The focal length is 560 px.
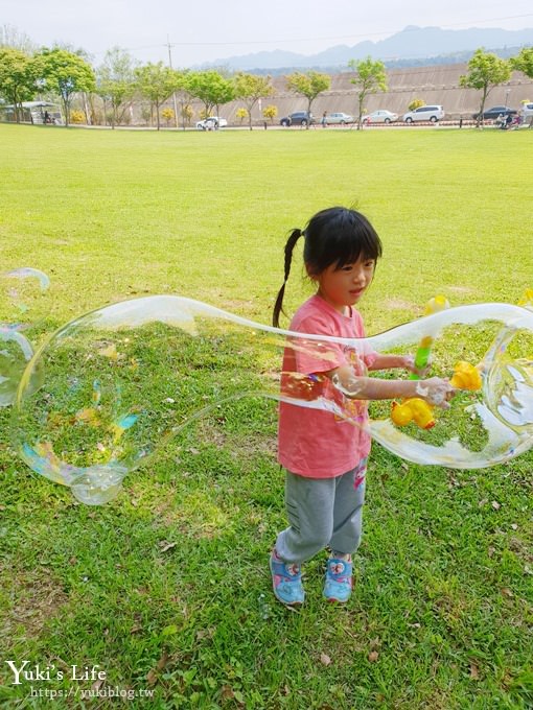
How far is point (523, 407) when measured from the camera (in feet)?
6.88

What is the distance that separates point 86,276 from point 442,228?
5.76m

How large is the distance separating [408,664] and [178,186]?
12.7 m

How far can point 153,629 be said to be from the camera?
2.18 meters

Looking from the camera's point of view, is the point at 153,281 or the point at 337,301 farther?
the point at 153,281

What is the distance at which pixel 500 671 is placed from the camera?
2047 mm

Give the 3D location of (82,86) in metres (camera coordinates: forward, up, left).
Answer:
(48.19, 23.27, 15.95)

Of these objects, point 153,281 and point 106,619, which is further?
point 153,281

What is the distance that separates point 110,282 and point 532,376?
4838 millimetres

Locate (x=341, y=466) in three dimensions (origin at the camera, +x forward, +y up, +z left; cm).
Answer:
(195, -39, -26)

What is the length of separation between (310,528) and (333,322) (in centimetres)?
77

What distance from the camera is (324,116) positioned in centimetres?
4844

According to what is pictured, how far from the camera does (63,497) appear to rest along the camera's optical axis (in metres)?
2.82

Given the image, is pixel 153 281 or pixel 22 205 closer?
pixel 153 281

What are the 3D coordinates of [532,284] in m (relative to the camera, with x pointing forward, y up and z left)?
(6.14, 0.78, -2.93)

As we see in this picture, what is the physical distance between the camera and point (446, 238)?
27.4 feet

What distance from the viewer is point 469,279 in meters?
6.37

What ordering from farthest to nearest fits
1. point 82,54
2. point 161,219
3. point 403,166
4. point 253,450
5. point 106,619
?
point 82,54
point 403,166
point 161,219
point 253,450
point 106,619

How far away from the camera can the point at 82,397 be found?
2.23 m

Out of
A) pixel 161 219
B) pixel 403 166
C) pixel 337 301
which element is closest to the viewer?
pixel 337 301

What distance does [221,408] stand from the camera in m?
3.57

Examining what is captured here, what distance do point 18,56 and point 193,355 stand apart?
52.6 meters

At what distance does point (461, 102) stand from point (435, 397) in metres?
60.4
